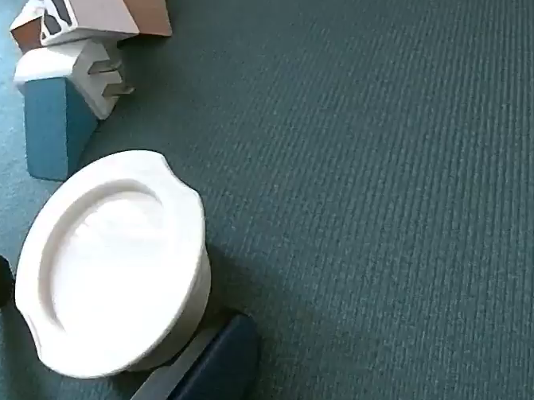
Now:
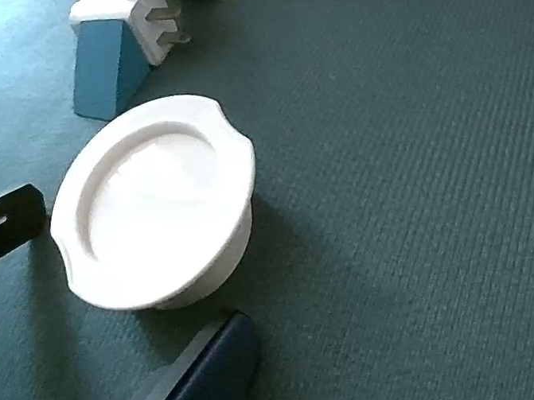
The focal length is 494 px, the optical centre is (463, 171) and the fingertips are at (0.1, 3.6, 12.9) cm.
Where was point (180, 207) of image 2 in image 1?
[136, 267]
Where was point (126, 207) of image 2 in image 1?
[85, 271]
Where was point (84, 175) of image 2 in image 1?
[42, 241]
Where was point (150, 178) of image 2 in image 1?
[105, 239]
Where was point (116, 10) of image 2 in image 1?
[58, 67]
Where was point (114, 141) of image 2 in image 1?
[68, 203]
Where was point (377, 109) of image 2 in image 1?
[324, 143]
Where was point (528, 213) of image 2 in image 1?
[488, 235]
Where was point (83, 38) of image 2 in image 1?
[28, 98]
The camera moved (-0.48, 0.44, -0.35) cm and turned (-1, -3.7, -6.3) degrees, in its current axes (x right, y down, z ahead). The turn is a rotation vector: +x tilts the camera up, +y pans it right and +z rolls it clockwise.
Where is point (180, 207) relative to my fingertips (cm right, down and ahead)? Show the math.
In image 1: (136, 267)
Lens distortion: too large to triangulate
Estimated depth ≈ 11.0 cm
Right of the camera ≈ -7.2 cm
Down from the camera ≈ 0.9 cm
Offset = (right, down, depth) - fingertips = (-7.2, 0.9, 11.0) - (0.1, 3.6, 12.9) = (-7.3, -2.7, -1.9) cm
Between the fingers? no
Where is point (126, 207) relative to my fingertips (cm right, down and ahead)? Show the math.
In image 1: (85, 271)
Lens distortion: too large to triangulate
Estimated depth ≈ 11.0 cm
Right of the camera ≈ -9.1 cm
Down from the camera ≈ 1.0 cm
Offset = (right, down, depth) - fingertips = (-9.1, 1.0, 11.0) - (0.1, 3.6, 12.9) = (-9.2, -2.6, -1.9) cm
Between the fingers? no
